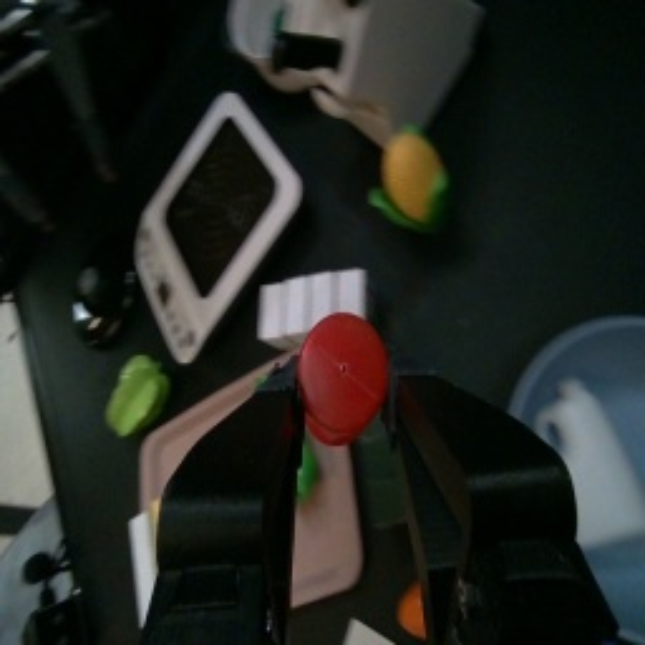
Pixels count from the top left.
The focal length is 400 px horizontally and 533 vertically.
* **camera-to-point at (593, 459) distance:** 22.3 cm.
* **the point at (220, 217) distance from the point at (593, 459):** 33.2 cm.
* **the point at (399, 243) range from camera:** 32.8 cm.
